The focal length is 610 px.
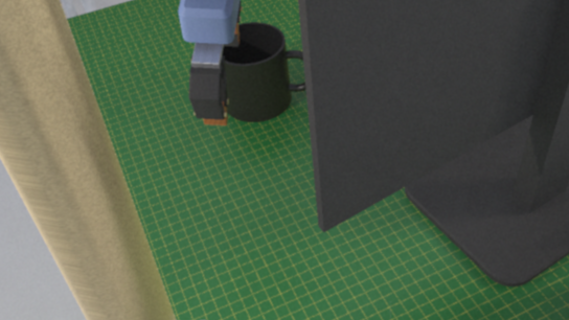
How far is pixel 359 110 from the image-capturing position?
0.414 metres

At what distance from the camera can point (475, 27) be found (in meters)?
0.428

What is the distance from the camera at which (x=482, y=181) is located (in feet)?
2.143

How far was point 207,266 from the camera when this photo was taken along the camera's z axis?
0.624 m

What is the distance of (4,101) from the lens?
0.739 feet

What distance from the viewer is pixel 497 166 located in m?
0.666

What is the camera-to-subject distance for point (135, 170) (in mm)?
730
